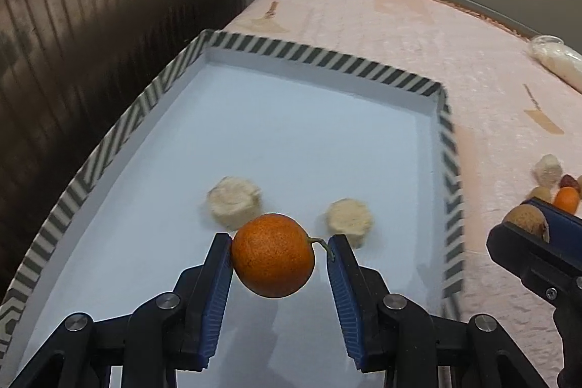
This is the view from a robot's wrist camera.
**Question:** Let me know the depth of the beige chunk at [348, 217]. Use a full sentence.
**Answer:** From where the picture was taken, the beige chunk at [348, 217] is about 17.6 cm away.

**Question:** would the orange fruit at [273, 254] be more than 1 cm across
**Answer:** yes

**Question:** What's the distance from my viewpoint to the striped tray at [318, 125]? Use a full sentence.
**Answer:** The z-distance from the camera to the striped tray at [318, 125] is 24.3 cm.

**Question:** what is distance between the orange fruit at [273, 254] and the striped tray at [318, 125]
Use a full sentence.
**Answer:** The distance of the orange fruit at [273, 254] from the striped tray at [318, 125] is about 15.6 cm.

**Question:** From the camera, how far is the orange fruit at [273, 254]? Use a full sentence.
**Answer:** Measured from the camera, the orange fruit at [273, 254] is 10.5 cm away.

